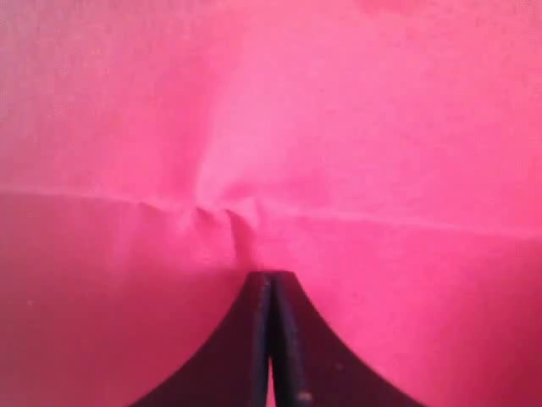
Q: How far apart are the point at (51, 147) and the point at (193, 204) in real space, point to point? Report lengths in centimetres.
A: About 5 cm apart.
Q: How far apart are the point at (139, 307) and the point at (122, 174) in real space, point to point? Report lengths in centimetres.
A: About 4 cm apart.
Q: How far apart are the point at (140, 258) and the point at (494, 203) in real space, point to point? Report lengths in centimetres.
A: About 10 cm apart.
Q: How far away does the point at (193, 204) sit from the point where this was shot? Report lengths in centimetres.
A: It's about 12 cm away.
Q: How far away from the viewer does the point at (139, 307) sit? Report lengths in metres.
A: Estimated at 0.12 m.
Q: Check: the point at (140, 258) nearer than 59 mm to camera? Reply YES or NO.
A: NO
